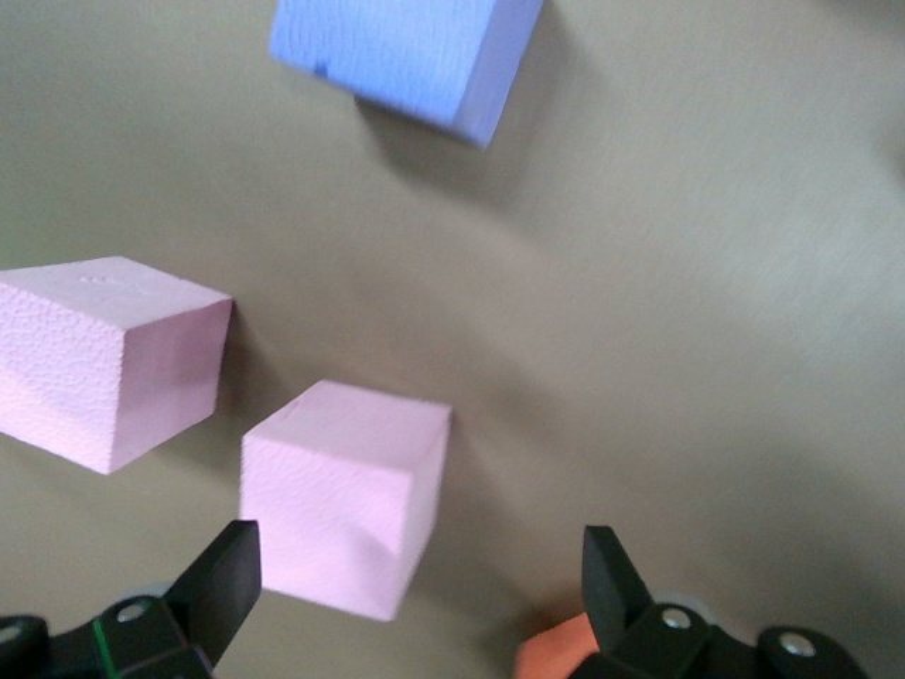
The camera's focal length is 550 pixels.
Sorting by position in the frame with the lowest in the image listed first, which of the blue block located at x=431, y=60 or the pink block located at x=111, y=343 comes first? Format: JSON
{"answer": "the pink block"}

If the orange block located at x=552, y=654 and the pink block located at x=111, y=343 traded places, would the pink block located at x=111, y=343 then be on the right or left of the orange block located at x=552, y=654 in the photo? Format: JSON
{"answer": "right"}

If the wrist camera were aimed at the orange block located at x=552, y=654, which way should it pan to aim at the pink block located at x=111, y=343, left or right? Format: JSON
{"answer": "left"}

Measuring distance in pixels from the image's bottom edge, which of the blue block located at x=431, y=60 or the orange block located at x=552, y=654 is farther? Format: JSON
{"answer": "the blue block"}

